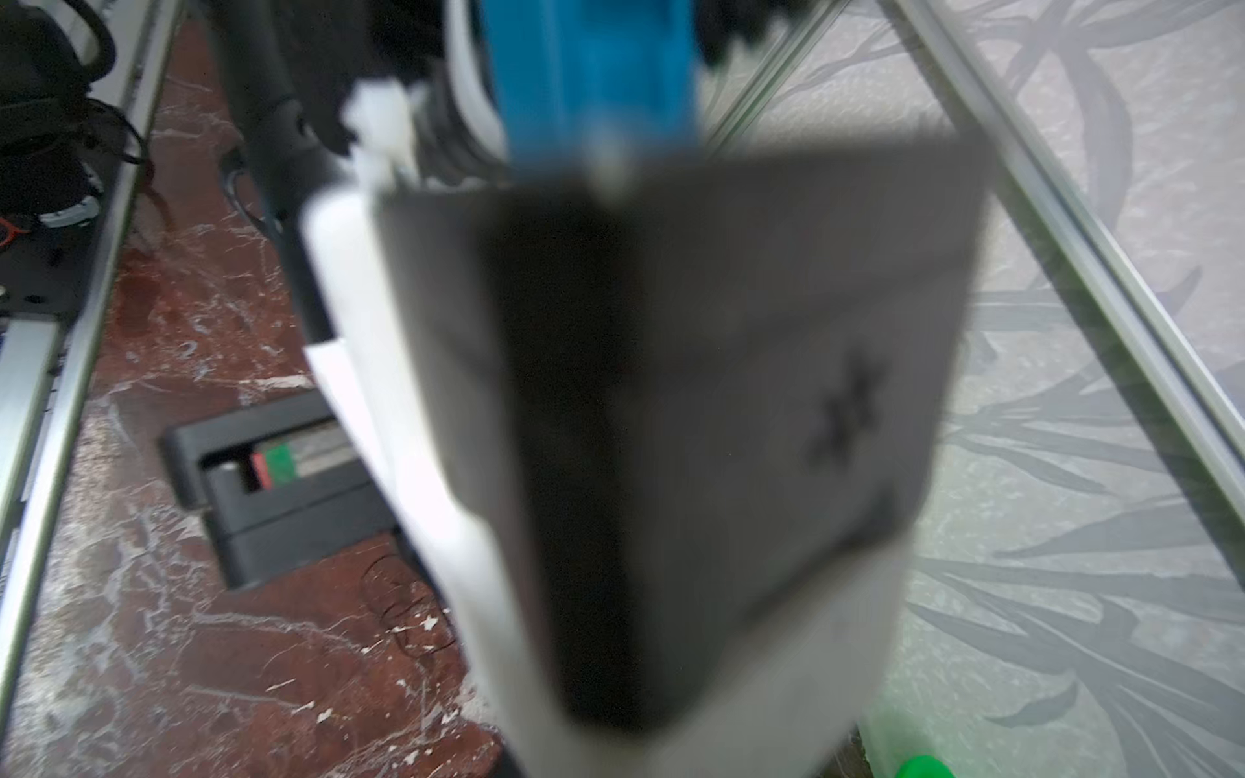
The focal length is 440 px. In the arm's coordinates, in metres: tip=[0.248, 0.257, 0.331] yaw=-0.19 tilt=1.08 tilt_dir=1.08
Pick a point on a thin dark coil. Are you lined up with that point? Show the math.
Thin dark coil: pixel (405, 607)
Spot straight below the gripper: (392, 664)
Gap right in the image ~ 0.001 m
Gap up in the image ~ 0.038 m
Image right, in the arm's axes = (cos(yaw), sin(yaw)) = (cos(-0.19), sin(-0.19)) = (0.982, -0.189)
Image up, in the arm's axes = (-sin(yaw), cos(yaw)) = (0.189, 0.982)
Move = gap right * image right + gap up * image up = 0.001 * (0.982, -0.189) + 0.038 * (0.189, 0.982) = (0.008, 0.037) m
Target = tip + move = (0.248, 0.257) + (0.008, 0.037) = (0.256, 0.294) m
Length of the move = sqrt(0.008**2 + 0.037**2) = 0.038 m
Lined up (within 0.02 m)? 0.038 >= 0.02, so no
